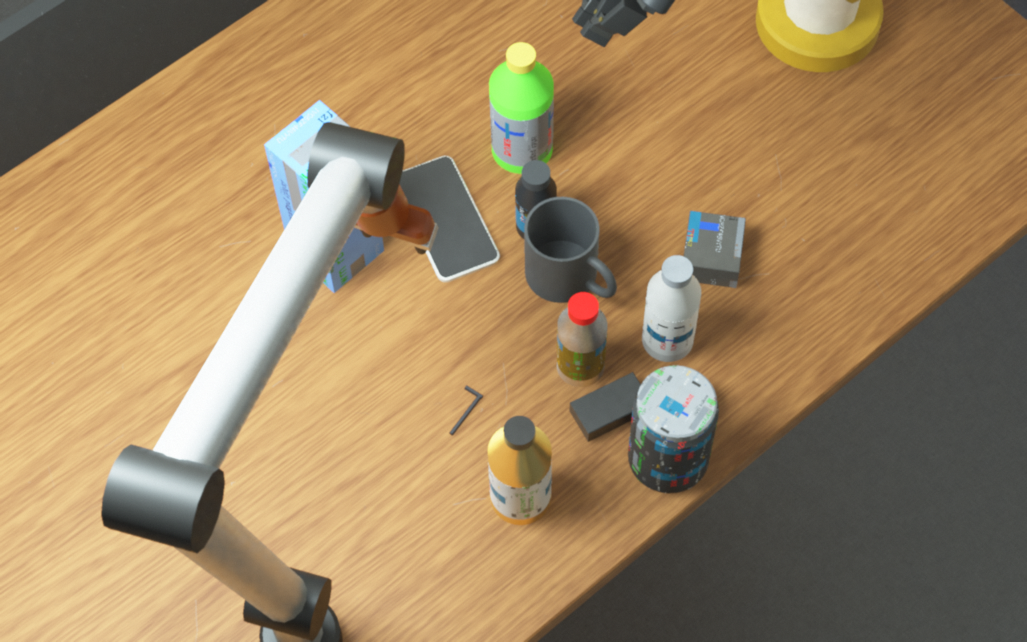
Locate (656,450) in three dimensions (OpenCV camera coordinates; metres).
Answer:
(0.137, 0.124, 1.760)

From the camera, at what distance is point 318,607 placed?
165.1 centimetres

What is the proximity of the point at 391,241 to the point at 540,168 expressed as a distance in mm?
194

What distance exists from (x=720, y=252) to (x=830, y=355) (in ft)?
0.51

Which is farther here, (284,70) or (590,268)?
(284,70)

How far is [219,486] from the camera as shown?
1.24m

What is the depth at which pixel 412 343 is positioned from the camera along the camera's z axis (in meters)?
1.93

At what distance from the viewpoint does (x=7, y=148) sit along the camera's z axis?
2.00m

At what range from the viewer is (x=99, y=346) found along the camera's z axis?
1.93 m

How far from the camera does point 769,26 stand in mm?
2073

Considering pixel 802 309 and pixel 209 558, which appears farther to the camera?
pixel 802 309

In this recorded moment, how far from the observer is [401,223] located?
1.62 metres

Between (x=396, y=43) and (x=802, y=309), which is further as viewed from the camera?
(x=396, y=43)

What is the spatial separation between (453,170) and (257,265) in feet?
0.78

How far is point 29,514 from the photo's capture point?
184.5 centimetres

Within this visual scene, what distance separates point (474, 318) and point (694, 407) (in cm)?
30.3

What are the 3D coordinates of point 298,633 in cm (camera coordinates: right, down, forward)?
(-19.2, 27.9, 164.9)
